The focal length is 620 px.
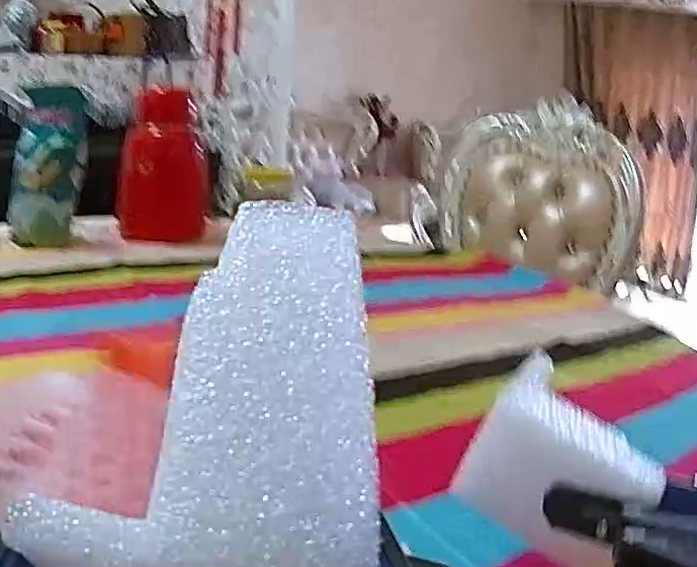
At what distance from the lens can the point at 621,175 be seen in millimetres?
1297

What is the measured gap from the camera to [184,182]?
876 millimetres

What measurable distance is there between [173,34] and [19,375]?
8.595 ft

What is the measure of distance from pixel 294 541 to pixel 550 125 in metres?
1.49

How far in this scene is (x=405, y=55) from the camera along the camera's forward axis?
4.07m

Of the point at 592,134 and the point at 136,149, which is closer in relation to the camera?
the point at 136,149

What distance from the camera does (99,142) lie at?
7.875 feet

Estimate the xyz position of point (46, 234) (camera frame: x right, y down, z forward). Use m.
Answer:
(-0.403, -0.074, 0.770)

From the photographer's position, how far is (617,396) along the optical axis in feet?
1.70

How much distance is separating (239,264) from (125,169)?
0.81 meters

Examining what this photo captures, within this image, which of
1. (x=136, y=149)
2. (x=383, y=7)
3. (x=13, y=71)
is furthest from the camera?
(x=383, y=7)

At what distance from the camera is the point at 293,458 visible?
0.11m

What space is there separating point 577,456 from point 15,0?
9.060ft

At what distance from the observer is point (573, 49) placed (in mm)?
4920

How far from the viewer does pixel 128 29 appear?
248.6 centimetres

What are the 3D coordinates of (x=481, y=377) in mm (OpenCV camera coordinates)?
(113, 75, 513)

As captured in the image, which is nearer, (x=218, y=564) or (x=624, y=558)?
(x=218, y=564)

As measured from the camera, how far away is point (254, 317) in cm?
13.0

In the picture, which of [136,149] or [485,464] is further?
[136,149]

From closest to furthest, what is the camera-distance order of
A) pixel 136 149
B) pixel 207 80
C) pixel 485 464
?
pixel 485 464
pixel 136 149
pixel 207 80

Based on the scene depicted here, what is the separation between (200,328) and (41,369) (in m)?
0.35

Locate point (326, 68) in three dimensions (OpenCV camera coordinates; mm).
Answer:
(-87, -1302, 3643)

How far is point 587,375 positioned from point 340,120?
329.3 centimetres
